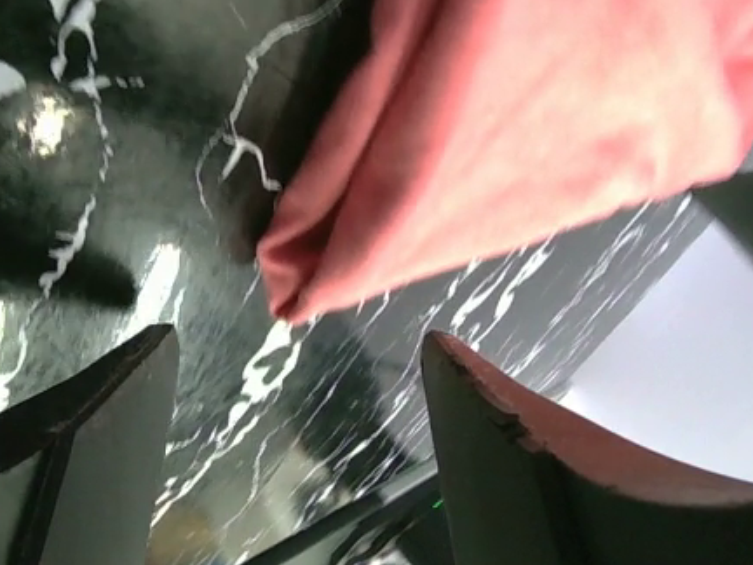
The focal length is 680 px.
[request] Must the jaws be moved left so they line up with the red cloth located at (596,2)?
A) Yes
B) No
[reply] B
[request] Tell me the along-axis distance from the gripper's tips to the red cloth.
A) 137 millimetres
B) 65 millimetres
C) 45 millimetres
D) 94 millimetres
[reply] C
